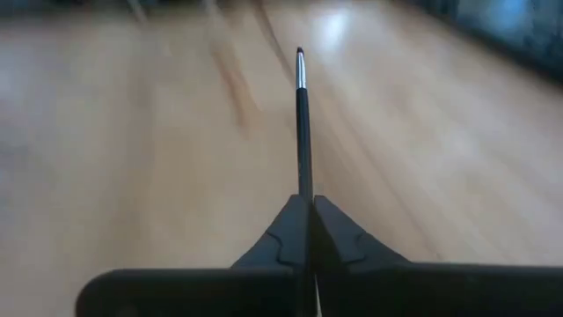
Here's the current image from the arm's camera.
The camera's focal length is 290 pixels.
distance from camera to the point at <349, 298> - 6 cm.
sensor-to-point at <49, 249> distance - 15 cm.
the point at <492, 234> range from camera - 16 cm.
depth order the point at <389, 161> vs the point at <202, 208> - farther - The point at <389, 161>.
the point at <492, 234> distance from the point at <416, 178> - 5 cm.
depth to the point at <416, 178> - 19 cm.
